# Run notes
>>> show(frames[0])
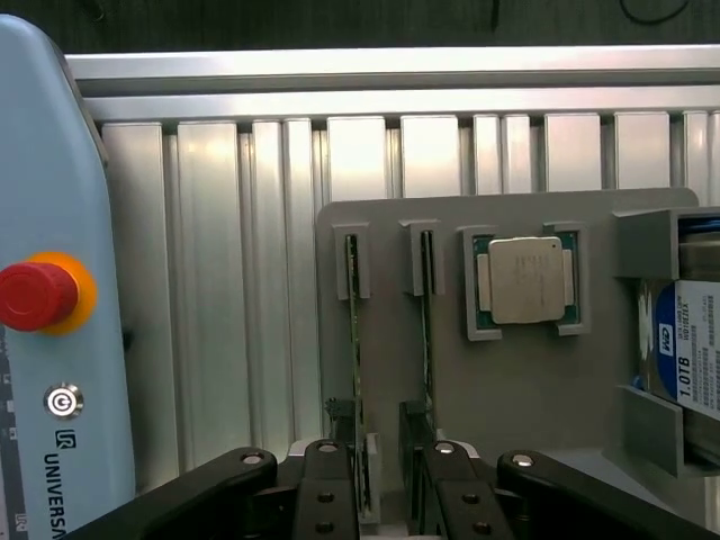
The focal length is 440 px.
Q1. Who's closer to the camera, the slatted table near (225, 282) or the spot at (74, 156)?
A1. The spot at (74, 156)

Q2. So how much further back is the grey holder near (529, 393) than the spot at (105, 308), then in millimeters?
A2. ~37 mm

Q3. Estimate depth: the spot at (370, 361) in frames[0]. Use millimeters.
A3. ~234 mm

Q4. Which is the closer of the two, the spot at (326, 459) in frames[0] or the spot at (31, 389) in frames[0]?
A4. The spot at (326, 459) in frames[0]

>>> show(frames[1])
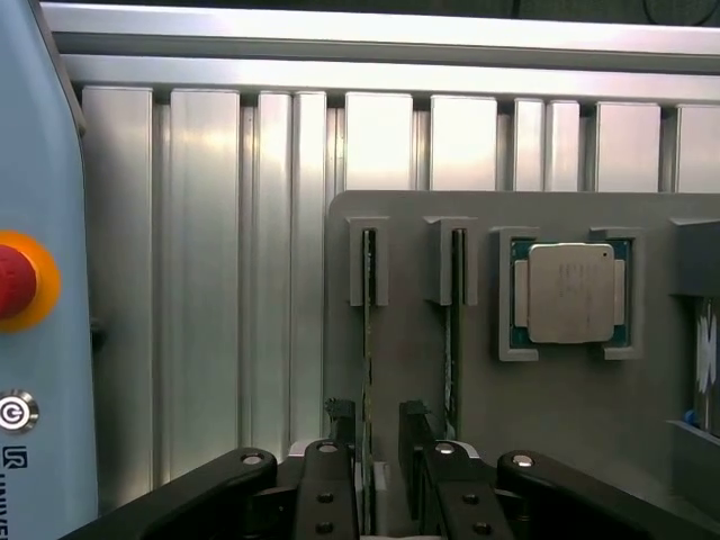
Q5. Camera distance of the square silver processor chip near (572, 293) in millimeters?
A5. ~189 mm

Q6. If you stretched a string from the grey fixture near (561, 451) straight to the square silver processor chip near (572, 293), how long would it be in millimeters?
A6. ~77 mm

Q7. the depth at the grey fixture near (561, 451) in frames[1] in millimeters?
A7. ~205 mm

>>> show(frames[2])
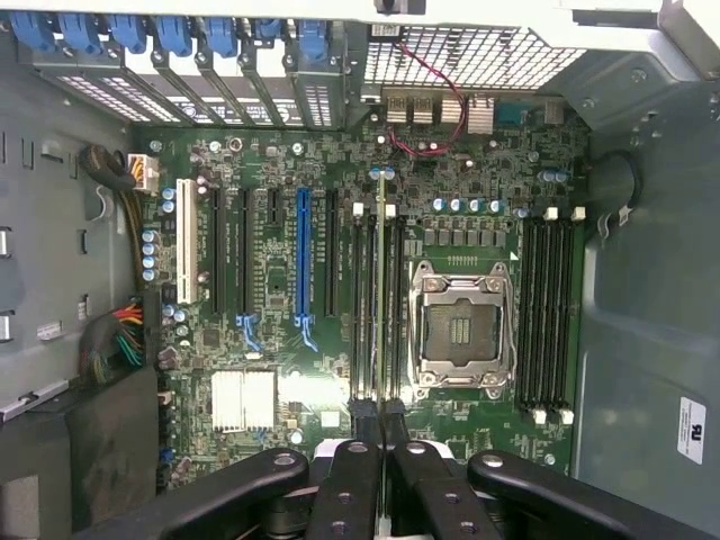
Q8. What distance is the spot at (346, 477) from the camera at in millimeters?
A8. ~93 mm

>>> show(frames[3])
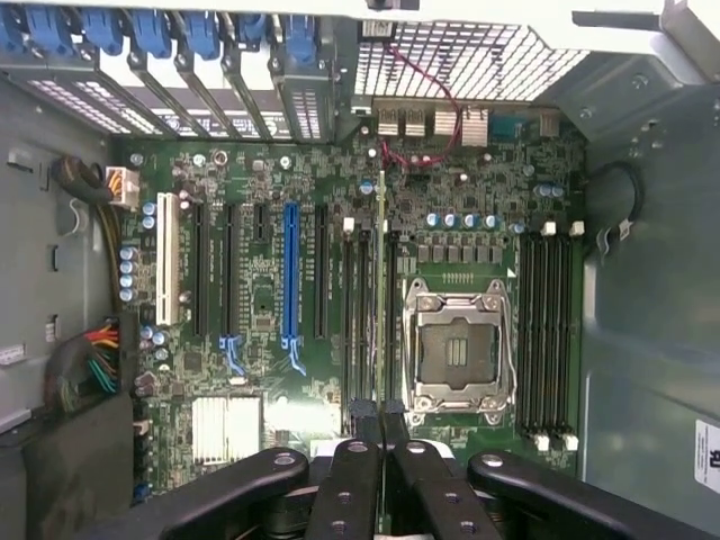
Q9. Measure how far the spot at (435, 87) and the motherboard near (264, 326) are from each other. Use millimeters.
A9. ~189 mm

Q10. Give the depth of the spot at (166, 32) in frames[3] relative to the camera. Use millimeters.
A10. ~182 mm

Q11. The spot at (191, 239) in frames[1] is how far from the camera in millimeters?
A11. ~205 mm

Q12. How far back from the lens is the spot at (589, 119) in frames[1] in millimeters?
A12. ~213 mm

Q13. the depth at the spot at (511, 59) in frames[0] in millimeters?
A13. ~241 mm

